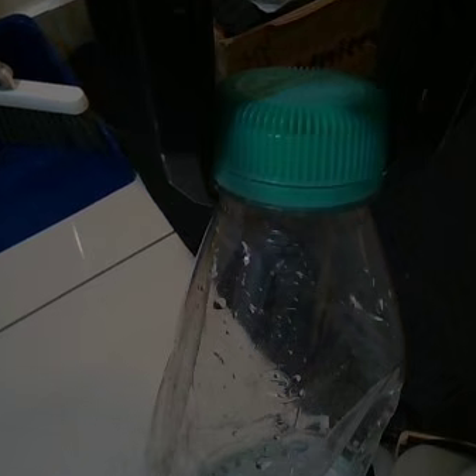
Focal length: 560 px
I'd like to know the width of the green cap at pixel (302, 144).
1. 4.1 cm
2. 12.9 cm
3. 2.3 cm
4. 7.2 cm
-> 3. 2.3 cm
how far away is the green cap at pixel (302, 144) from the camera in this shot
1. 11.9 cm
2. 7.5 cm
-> 2. 7.5 cm
